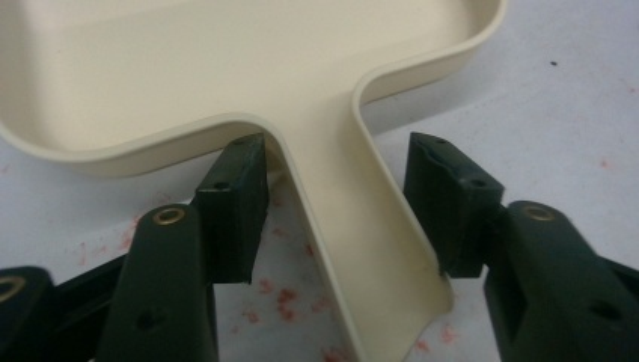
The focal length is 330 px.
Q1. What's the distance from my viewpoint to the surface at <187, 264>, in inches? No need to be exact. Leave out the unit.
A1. 2

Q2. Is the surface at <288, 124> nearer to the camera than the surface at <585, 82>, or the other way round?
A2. surface at <288, 124>

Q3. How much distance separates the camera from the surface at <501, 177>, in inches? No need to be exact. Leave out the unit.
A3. 4

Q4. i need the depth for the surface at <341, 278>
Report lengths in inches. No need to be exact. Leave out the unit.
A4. 4

